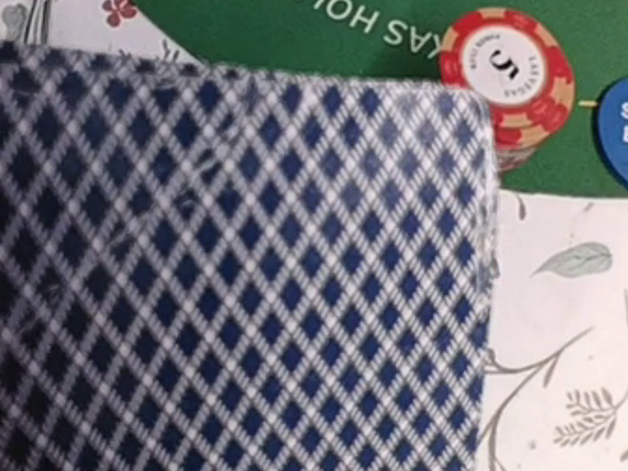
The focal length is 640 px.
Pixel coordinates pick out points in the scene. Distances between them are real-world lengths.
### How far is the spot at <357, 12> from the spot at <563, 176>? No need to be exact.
99 mm

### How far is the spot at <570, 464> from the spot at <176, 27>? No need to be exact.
216 mm

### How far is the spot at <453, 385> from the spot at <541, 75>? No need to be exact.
138 mm

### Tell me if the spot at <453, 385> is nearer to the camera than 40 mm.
no

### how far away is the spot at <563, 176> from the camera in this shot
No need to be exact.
218 mm

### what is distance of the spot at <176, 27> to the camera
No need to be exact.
235 mm

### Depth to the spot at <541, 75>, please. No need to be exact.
179 mm

